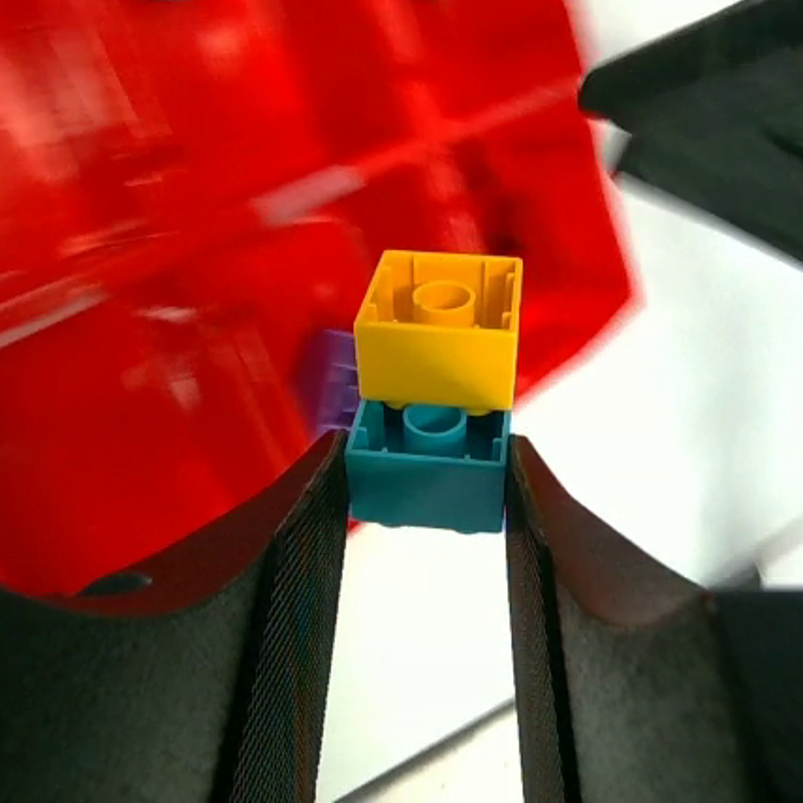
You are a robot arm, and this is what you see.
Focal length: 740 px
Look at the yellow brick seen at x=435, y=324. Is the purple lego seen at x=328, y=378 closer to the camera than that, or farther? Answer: Farther
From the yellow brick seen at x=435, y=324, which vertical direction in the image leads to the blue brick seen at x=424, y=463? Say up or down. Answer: Down
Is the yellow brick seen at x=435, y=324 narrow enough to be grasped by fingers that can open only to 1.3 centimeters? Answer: No
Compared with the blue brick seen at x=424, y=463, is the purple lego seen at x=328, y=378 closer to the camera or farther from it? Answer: Farther
